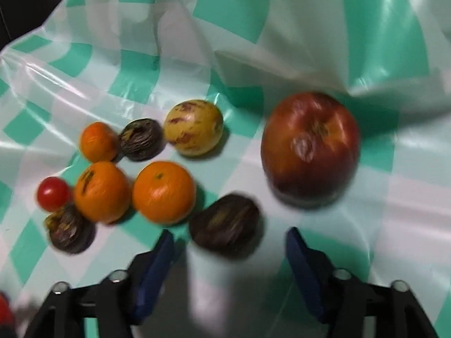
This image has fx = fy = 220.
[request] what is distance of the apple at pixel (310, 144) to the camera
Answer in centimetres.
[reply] about 10.1 centimetres
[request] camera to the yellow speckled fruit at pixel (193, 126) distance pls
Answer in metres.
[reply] about 0.146 metres
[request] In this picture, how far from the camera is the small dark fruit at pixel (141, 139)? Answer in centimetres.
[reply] about 16.7 centimetres
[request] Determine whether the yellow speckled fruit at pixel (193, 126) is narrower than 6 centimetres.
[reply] yep
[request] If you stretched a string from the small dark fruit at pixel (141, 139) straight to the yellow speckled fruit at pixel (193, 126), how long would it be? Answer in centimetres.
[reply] about 5.4 centimetres
